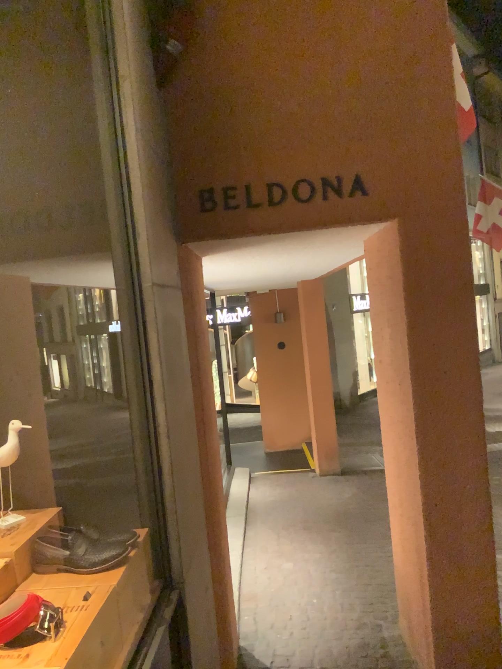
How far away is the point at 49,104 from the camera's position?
1.80 meters

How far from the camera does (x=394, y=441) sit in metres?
2.50

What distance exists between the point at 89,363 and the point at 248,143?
114cm

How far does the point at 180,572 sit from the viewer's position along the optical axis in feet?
6.15

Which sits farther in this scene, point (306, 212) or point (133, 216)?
point (306, 212)

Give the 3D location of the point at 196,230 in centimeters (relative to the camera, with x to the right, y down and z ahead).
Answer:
(-23, -41, 234)

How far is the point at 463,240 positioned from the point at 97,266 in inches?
58.5

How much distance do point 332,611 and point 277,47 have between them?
10.1 ft

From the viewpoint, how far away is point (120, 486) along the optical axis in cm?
185

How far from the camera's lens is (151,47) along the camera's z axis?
2.17m

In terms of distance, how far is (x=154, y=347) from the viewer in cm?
186

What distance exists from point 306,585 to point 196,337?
2228 mm

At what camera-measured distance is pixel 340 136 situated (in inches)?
91.1

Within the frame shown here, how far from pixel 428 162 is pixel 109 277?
4.58 feet

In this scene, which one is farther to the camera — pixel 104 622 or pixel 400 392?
pixel 400 392

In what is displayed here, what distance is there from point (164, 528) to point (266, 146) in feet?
5.05

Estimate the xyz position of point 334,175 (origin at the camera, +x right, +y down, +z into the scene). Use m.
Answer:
(0.35, -0.63, 2.32)

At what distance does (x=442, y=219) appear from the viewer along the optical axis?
7.60 feet

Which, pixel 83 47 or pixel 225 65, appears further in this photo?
pixel 225 65

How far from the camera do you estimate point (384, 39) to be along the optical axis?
2299 mm

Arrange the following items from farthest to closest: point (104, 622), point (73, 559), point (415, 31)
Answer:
point (415, 31) → point (73, 559) → point (104, 622)

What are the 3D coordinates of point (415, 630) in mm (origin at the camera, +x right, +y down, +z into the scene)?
(731, 1334, 2453)

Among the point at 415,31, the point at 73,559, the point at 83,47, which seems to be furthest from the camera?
the point at 415,31
